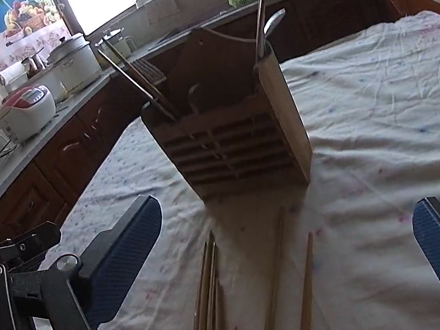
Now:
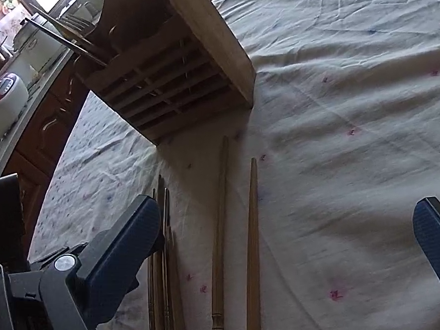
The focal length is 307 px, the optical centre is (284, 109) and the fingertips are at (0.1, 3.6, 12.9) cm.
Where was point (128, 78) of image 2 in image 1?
[195, 137]
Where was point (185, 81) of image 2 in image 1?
[252, 151]
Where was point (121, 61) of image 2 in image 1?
[194, 121]
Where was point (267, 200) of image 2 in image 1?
[321, 269]
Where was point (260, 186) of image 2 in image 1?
[315, 257]
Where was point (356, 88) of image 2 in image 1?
[407, 181]
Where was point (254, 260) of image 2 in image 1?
[306, 319]
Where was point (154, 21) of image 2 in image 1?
[236, 92]
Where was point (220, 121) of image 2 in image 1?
[276, 192]
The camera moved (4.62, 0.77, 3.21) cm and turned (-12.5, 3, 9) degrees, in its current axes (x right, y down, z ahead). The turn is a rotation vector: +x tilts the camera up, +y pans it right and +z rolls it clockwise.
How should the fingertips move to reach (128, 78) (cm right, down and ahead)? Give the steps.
Match in image 1: (195, 137)
Lens distortion: too large to triangulate
Depth by eye ≈ 26.9 cm
Right of the camera ≈ -15.2 cm
Down from the camera ≈ -3.0 cm
Offset = (right, down, depth) - fingertips = (-15.2, -3.0, 26.9) - (0.1, 3.6, 12.9) = (-15.3, -6.6, 14.0) cm
Is that point where the fingertips would close? no
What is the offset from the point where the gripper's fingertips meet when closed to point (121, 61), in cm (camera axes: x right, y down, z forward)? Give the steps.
Match in image 1: (194, 121)
Lens distortion: too large to triangulate
Depth by eye ≈ 25.4 cm
Right of the camera ≈ -15.2 cm
Down from the camera ≈ -4.4 cm
Offset = (right, down, depth) - fingertips = (-15.2, -4.4, 25.4) - (0.1, 3.6, 12.9) = (-15.3, -8.0, 12.5) cm
Is that point where the fingertips would close? no
